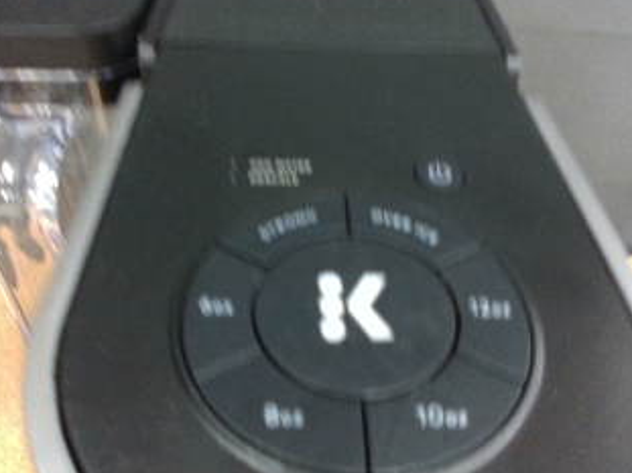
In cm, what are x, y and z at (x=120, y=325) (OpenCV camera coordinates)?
(-3.6, 1.7, 11.6)

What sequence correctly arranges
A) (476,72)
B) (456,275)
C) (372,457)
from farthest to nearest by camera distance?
1. (476,72)
2. (456,275)
3. (372,457)

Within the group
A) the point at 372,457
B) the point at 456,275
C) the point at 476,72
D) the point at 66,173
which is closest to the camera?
the point at 372,457

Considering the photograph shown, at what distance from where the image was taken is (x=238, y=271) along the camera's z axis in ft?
0.412

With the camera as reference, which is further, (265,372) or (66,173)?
(66,173)

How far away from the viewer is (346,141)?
0.525ft

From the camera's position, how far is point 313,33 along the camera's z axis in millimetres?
203

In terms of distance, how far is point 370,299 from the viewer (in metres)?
0.122

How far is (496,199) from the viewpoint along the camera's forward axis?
14.5 centimetres

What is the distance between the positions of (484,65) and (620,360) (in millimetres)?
107

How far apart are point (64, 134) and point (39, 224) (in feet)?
0.104

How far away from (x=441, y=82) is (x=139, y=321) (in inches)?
4.49

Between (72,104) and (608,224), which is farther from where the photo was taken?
(72,104)

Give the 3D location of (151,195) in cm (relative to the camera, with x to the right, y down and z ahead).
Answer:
(-3.7, -0.9, 14.2)

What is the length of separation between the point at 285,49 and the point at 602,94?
0.399 metres

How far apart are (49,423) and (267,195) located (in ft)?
0.215

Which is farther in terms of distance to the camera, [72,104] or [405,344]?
[72,104]

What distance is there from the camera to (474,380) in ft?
0.362

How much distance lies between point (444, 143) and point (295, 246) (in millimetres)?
55

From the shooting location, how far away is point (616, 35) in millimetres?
478

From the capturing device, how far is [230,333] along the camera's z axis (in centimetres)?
11.5

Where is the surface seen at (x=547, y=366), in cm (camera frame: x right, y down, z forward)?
(4.2, 2.4, 11.4)

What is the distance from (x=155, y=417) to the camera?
0.340 ft
